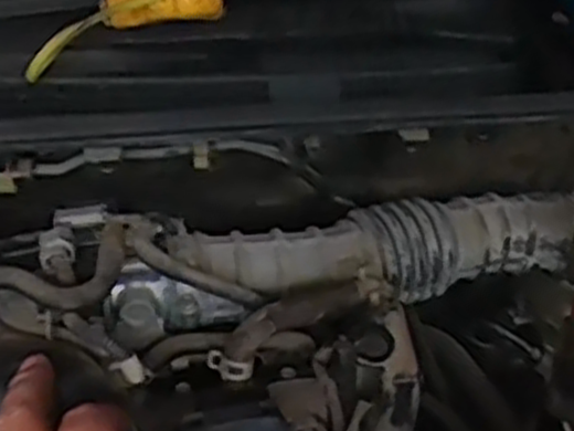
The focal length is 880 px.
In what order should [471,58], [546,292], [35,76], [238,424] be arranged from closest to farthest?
[238,424], [35,76], [471,58], [546,292]

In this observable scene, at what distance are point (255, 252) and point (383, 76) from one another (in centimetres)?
15.8

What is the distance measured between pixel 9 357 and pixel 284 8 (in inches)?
12.34

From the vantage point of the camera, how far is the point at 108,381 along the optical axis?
505 millimetres

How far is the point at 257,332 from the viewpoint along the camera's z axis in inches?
21.81

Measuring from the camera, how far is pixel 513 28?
65.6cm

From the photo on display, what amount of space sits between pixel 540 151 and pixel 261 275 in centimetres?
28.0

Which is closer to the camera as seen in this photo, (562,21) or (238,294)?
(238,294)

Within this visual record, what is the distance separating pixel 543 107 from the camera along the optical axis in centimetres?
62.5

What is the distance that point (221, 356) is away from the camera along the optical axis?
56.1cm

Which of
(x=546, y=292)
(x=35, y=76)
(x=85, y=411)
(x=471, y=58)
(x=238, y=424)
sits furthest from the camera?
(x=546, y=292)

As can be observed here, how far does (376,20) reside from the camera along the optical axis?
0.646 m

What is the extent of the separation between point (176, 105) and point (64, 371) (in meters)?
0.206

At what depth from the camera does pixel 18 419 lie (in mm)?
419

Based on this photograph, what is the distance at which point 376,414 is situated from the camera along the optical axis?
0.522 meters

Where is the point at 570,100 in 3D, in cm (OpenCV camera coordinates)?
(20.4, -8.4, 61.7)

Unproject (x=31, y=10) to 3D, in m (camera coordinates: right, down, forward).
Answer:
(-0.180, -0.145, 0.653)

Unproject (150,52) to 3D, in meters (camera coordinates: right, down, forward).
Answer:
(-0.096, -0.116, 0.647)

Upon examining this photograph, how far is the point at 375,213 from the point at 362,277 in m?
0.082

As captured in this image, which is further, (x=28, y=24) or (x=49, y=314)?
(x=28, y=24)

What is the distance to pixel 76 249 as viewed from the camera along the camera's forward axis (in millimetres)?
597

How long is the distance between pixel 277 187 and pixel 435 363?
7.77 inches

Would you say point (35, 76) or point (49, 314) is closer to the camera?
point (49, 314)
